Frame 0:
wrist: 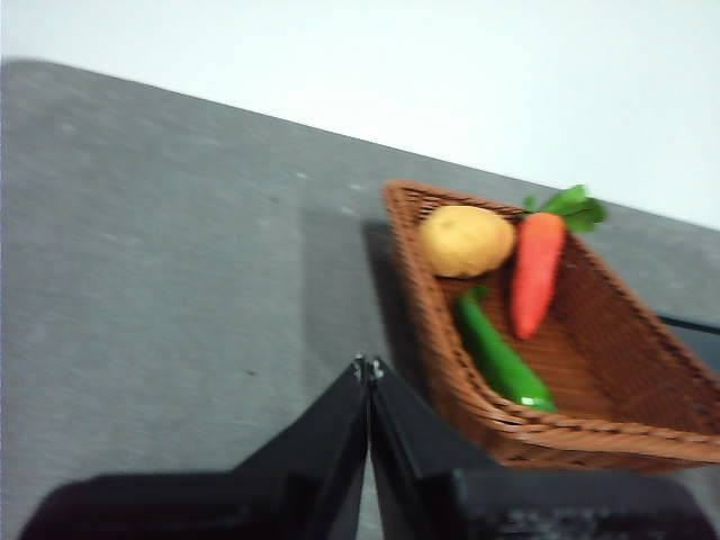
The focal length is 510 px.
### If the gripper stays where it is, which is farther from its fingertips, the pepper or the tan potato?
the tan potato

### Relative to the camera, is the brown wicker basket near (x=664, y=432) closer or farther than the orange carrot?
closer

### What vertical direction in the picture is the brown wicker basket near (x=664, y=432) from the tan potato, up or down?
down

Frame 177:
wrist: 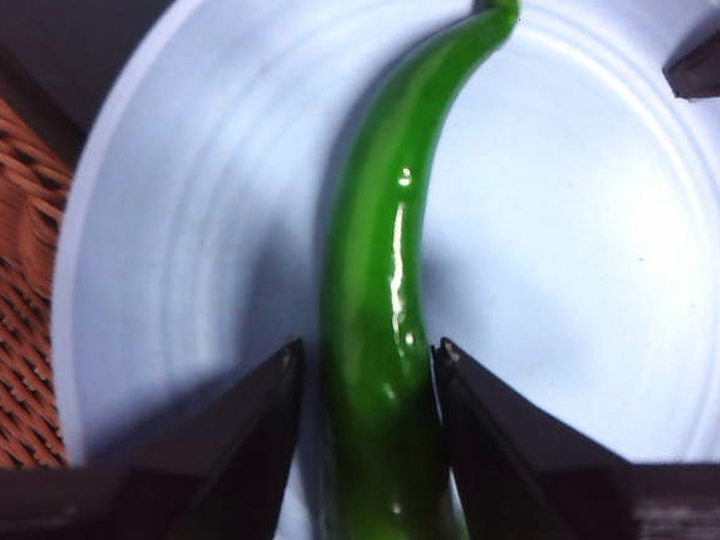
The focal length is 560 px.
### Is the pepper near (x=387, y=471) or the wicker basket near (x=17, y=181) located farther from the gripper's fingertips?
the wicker basket

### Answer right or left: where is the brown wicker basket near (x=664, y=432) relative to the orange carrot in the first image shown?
right

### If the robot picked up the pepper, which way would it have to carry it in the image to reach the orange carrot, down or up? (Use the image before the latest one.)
up

